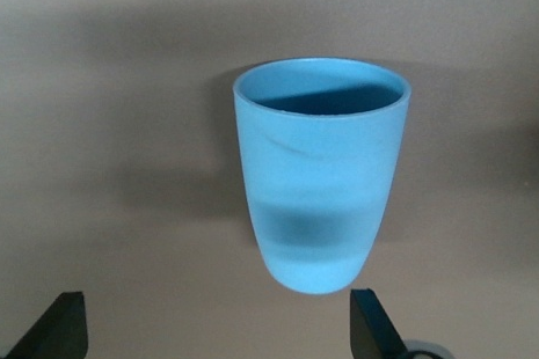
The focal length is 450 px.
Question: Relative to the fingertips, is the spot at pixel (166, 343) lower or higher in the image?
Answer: The spot at pixel (166, 343) is lower in the image.

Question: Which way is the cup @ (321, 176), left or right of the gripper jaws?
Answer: The cup @ (321, 176)? right.

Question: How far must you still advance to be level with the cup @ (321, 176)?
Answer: The cup @ (321, 176): 0.03m.

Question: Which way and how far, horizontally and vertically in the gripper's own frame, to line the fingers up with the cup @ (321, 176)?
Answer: It's 0.04m right and 0.04m up in the gripper's frame.

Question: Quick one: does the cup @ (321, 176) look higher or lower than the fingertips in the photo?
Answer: In the photo, the cup @ (321, 176) appears higher than the fingertips.

